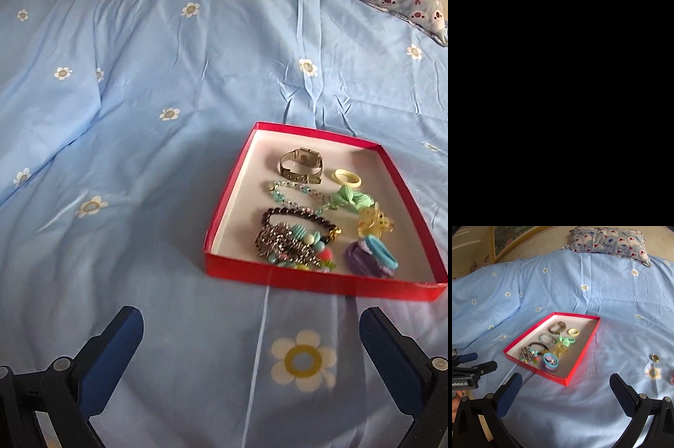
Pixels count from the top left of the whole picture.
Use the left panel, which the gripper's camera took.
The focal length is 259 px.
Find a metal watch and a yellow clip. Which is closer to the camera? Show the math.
Metal watch: pixel (301, 164), depth ≈ 34.7 cm
Yellow clip: pixel (374, 221), depth ≈ 23.0 cm
Depths: 23.0 < 34.7
Closer to the camera: yellow clip
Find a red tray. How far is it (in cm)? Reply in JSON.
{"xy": [217, 210], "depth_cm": 22.1}
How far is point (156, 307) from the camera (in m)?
0.194
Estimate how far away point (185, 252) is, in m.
0.233
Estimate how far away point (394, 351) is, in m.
0.074
